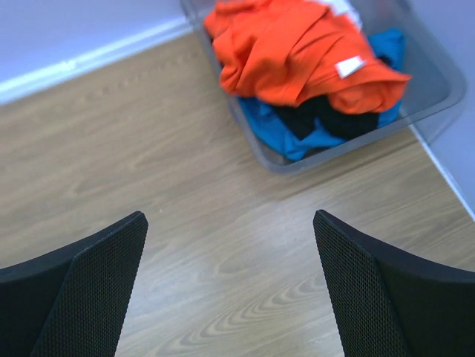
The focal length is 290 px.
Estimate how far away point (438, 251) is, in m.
0.411
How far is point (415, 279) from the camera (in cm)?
6.5
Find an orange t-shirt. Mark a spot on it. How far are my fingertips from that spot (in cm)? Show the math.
Where the fingertips would meet: pixel (228, 218), depth ≈ 14.9 cm
Orange t-shirt: pixel (279, 48), depth ≈ 34.2 cm
Ahead = object depth - fingertip depth = 34.2 - 14.9 = 19.3 cm
Right of the fingertips ≈ 5.3 cm
Down from the fingertips ≈ -17.4 cm
Straight-line distance = sqrt(ahead^2 + right^2 + down^2) = sqrt(19.3^2 + 5.3^2 + (-17.4)^2) = 26.5 cm
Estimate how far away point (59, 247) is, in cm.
45.8
